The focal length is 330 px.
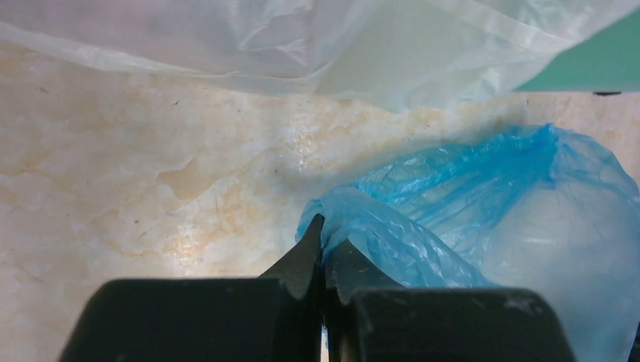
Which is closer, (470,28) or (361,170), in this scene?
(470,28)

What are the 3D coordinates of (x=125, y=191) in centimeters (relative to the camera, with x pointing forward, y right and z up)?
(22.7, -14.0, -0.8)

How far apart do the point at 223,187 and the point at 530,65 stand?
21.9cm

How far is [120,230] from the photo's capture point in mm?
230

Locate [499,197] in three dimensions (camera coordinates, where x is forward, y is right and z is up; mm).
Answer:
(350, 188, -18)

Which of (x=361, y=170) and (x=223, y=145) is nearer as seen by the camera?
(x=223, y=145)

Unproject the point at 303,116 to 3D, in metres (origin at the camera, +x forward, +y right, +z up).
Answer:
(0.276, -0.019, 0.055)

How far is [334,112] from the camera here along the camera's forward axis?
28.8 cm

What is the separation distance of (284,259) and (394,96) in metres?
0.15

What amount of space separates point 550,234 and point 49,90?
1.531ft

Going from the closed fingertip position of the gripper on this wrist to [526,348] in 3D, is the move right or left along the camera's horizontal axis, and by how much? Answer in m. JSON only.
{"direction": "right", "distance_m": 0.019}

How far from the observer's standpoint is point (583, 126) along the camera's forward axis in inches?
18.63

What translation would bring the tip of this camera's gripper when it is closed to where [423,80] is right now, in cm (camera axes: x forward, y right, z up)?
(4.2, 5.7, 7.9)

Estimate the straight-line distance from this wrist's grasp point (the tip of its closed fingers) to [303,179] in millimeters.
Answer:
140

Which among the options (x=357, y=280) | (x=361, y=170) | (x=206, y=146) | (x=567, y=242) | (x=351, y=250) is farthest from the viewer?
(x=567, y=242)

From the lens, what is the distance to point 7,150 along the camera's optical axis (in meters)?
0.20

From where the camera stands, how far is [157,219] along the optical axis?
9.43 inches

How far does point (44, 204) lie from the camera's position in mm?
208

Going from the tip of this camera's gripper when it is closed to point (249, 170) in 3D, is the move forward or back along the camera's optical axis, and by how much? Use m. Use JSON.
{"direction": "forward", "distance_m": 0.115}

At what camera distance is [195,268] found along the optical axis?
0.851 feet

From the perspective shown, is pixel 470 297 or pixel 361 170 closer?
pixel 470 297

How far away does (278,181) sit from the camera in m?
0.28

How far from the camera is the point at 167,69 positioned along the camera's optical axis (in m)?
0.15

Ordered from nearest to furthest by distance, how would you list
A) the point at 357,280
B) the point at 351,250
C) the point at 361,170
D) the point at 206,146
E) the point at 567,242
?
the point at 357,280
the point at 351,250
the point at 206,146
the point at 361,170
the point at 567,242

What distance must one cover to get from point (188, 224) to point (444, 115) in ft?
0.90

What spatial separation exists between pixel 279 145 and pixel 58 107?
5.82 inches

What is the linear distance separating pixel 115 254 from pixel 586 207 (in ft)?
1.54
